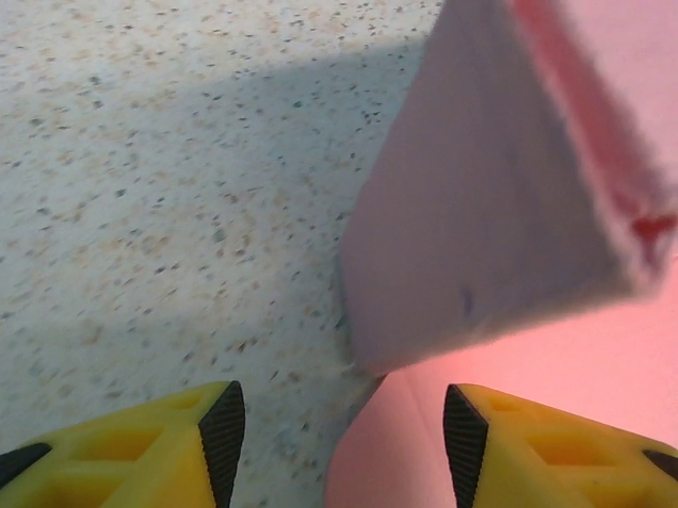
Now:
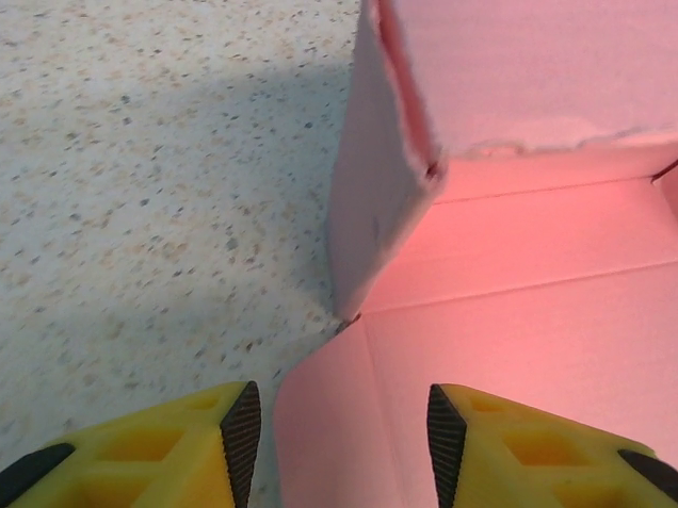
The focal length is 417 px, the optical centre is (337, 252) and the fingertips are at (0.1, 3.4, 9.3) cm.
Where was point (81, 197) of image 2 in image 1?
[49, 189]
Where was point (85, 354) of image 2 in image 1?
[60, 362]
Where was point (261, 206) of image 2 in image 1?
[249, 193]
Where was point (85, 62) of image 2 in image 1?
[48, 40]
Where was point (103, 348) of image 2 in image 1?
[81, 356]
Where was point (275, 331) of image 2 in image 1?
[270, 329]
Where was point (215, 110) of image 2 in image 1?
[195, 90]
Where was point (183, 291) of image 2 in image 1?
[167, 289]
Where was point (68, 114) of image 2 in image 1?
[31, 98]
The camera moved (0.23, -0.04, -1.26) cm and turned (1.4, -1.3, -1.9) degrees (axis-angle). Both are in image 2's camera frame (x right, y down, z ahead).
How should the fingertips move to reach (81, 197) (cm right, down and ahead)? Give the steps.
In image 1: (49, 189)
Lens distortion: small
With the camera's turn undone = (49, 189) rotated by (-1.4, 1.3, 1.9) degrees = (66, 191)
Shift in x = 66 − 81 = -15 px
Pixels from centre = 66 − 337 = -271 px
Depth = (focal length × move right − pixels from centre × move ahead) ÷ shift = (417 × 0.23 − (-271) × (-1.26)) ÷ (-15) = (95.91 − 341.46) ÷ (-15) = -245.55 ÷ (-15) = 16.4 cm
Right of the camera ≈ -10.3 cm
Down from the camera ≈ -2.2 cm
Offset = (right, down, depth) − fingertips = (-10.3, -2.2, 16.4) − (0.1, 3.4, 9.3) = (-10.4, -5.6, 7.1) cm
Would closing now pinch that exact spot? no
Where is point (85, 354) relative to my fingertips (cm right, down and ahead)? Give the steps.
In image 1: (60, 362)
Lens distortion: small
With the camera's turn undone = (60, 362) rotated by (-1.4, 1.3, 1.9) degrees = (68, 362)
Shift in x = 68 − 85 = -17 px
Pixels from centre = 68 − 337 = -269 px
Depth = (focal length × move right − pixels from centre × move ahead) ÷ shift = (417 × 0.23 − (-269) × (-1.26)) ÷ (-17) = (95.91 − 338.94) ÷ (-17) = -243.03 ÷ (-17) = 14.3 cm
Right of the camera ≈ -8.8 cm
Down from the camera ≈ 3.5 cm
Offset = (right, down, depth) − fingertips = (-8.8, 3.5, 14.3) − (0.1, 3.4, 9.3) = (-8.9, 0.1, 5.0) cm
Would closing now pinch that exact spot? no
